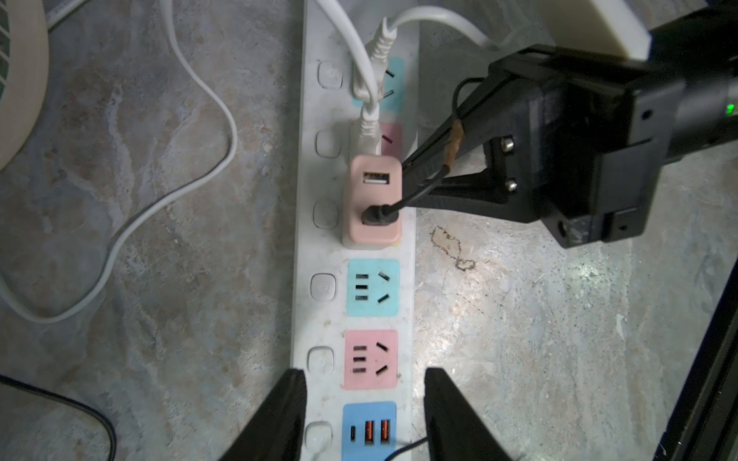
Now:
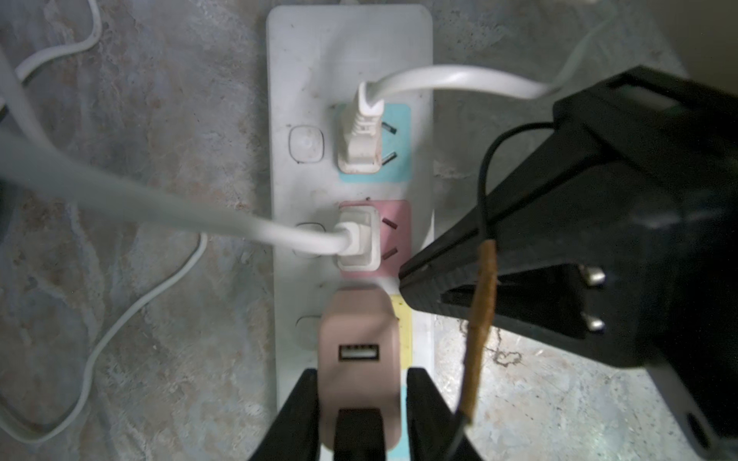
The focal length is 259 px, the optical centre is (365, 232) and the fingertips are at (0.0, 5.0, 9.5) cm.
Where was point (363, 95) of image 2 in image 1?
[385, 24]
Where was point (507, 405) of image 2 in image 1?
[465, 301]
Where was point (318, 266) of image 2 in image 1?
[333, 164]
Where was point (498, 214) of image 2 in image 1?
[463, 115]
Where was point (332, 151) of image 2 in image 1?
[349, 83]
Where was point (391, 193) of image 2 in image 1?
[389, 117]
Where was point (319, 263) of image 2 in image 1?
[334, 161]
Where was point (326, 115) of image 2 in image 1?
[345, 58]
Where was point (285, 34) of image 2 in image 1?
out of view
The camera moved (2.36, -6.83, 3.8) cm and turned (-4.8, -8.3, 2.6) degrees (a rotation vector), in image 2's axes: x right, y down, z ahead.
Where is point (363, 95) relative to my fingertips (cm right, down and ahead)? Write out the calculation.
Same point in image 1: (385, 24)
Lens distortion: small, but non-square pixels can throw off triangulation
Depth ≈ 8.5 cm
Right of the camera ≈ -0.1 cm
Down from the camera ≈ -4.2 cm
From the fingertips = (right, down, depth) - fingertips = (-0.1, -4.2, 8.5) - (0.0, 5.0, 9.5) = (-0.1, -9.2, -1.0) cm
Is that point where the fingertips would close? no
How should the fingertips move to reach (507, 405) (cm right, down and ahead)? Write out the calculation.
Same point in image 1: (465, 301)
Lens distortion: small
With the camera's turn undone = (465, 301) rotated by (4.8, 8.3, -2.6) degrees = (511, 277)
Shift in y = 277 - 405 = -128 px
Pixels from centre = 277 - 232 = 45 px
Depth = (focal length · move down - pixels from centre · move ahead) / shift = (259 · (-6.83) - 45 · 3.8) / (-128) = (-1768.97 - 171) / (-128) = -1939.97 / (-128) = 15.2 cm
Right of the camera ≈ 8.4 cm
Down from the camera ≈ 9.6 cm
From the fingertips = (right, down, depth) - fingertips = (8.4, 9.6, 15.2) - (0.0, 5.0, 9.5) = (8.4, 4.6, 5.7) cm
Is that point where the fingertips would close? no
